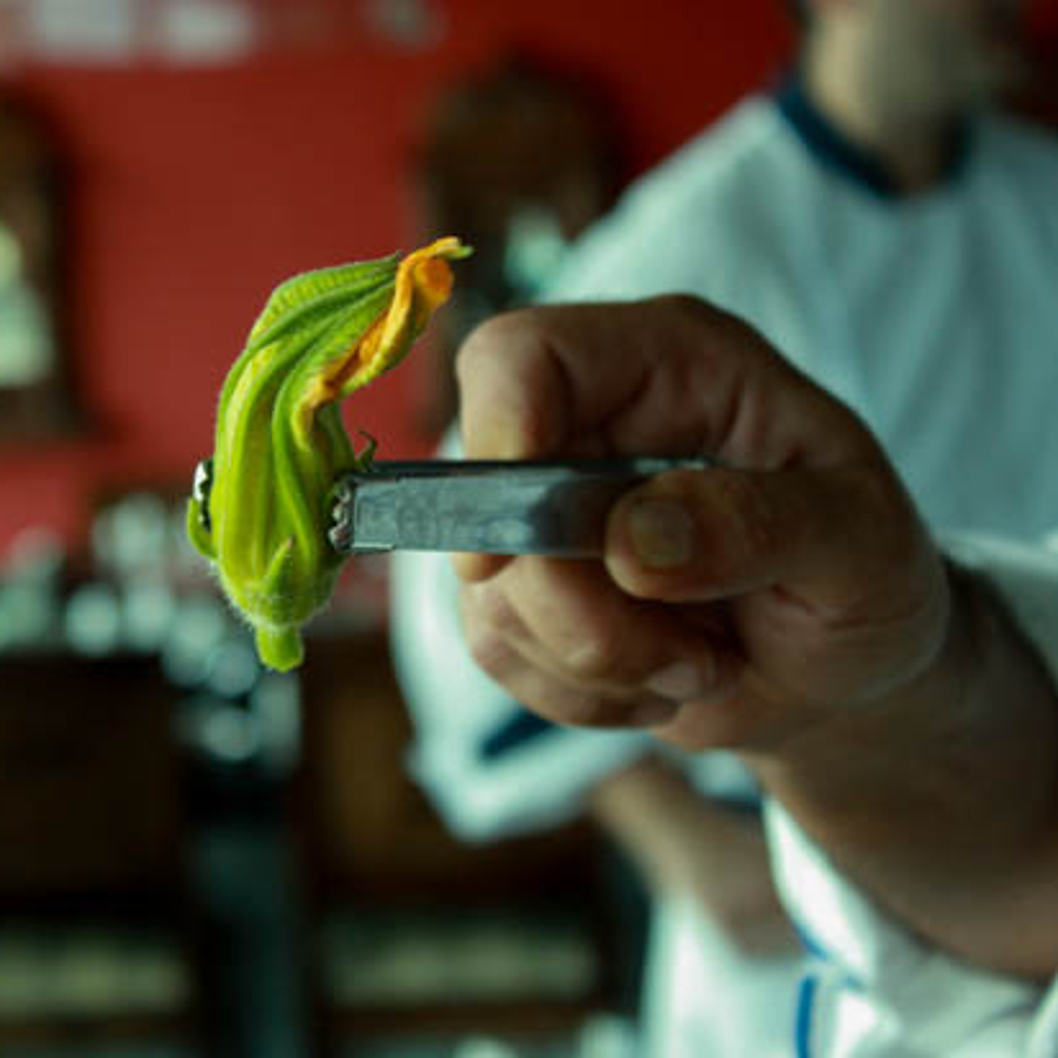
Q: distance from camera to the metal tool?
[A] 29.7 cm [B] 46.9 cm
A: B
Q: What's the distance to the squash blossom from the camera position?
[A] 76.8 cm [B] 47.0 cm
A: B
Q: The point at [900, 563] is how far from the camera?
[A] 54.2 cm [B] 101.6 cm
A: A
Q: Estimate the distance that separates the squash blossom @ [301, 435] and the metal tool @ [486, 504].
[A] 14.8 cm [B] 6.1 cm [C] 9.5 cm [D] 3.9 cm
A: D
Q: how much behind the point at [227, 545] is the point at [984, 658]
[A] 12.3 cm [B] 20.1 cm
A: A
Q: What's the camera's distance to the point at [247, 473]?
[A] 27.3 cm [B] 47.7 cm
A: B
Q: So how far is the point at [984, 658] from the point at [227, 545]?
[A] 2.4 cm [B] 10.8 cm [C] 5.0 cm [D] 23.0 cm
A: D
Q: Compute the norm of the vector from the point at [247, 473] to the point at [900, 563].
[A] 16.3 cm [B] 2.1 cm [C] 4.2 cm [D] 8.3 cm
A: A
